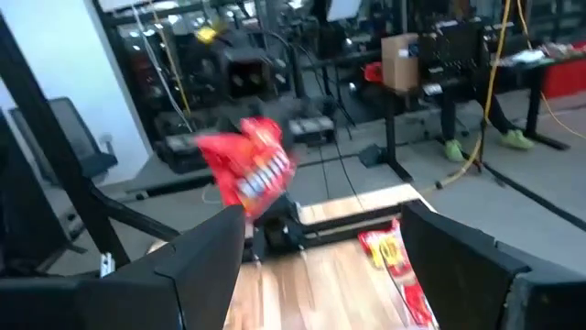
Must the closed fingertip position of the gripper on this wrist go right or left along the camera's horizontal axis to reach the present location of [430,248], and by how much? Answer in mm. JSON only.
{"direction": "right", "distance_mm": 28}

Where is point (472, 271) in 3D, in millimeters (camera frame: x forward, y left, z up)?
(69, -41, -25)

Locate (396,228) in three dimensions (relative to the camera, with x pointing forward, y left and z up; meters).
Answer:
(0.691, -0.227, -0.150)

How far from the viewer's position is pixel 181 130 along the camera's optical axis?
311 mm

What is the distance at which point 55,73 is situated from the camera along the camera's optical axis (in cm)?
274.0

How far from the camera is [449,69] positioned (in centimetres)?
206.6

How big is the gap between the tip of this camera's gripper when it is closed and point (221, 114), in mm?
211

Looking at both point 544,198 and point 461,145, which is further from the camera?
point 461,145

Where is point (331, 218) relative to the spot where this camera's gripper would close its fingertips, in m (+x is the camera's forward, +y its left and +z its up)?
(0.673, -0.077, -0.124)

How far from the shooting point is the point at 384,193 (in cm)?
85.7

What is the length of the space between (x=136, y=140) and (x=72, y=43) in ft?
3.482

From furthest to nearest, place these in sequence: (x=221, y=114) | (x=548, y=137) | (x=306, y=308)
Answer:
(x=548, y=137)
(x=306, y=308)
(x=221, y=114)

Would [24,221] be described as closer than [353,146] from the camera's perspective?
Yes

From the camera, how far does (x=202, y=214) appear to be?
2540mm

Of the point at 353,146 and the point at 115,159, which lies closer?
the point at 115,159

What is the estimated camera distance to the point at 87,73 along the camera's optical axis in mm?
2884

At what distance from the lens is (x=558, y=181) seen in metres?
2.137

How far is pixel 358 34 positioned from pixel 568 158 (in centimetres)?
230.5

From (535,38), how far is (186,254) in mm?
3186

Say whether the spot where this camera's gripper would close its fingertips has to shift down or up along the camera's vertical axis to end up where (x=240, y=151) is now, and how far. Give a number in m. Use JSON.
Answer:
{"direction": "up", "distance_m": 0.029}

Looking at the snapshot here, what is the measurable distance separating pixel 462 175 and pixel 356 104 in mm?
1613

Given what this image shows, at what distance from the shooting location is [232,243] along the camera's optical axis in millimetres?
89

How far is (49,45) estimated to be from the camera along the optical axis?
2.694 m

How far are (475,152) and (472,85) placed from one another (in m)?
0.588

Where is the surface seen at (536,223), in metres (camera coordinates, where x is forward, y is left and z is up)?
(1.805, -1.460, -0.361)

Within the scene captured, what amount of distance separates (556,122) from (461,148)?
1.193 m

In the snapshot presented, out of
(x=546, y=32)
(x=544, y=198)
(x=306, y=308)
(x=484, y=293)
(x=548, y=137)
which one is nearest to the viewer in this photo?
(x=484, y=293)
